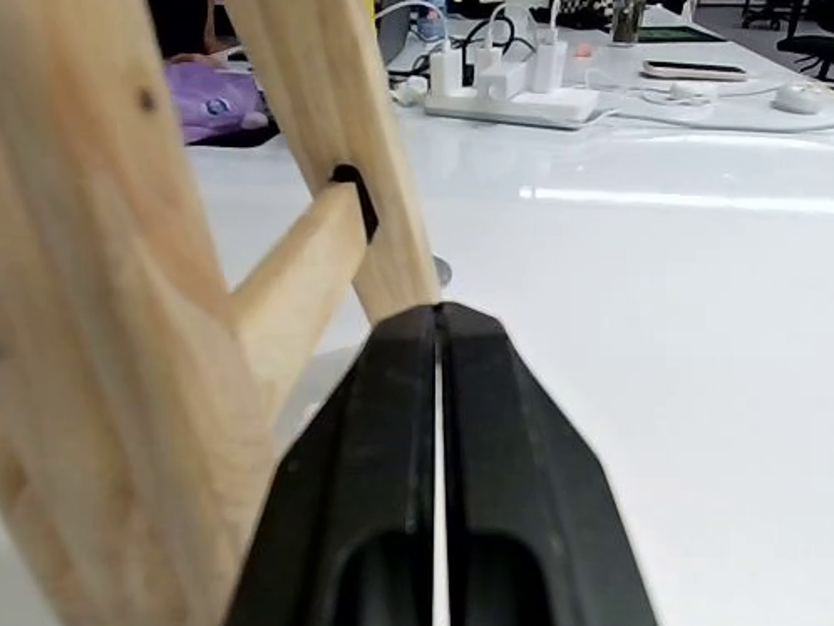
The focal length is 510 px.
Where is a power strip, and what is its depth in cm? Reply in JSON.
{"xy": [566, 107], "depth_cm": 65.1}
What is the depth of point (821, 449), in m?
0.23
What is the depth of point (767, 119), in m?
0.69
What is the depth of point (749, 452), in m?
0.23
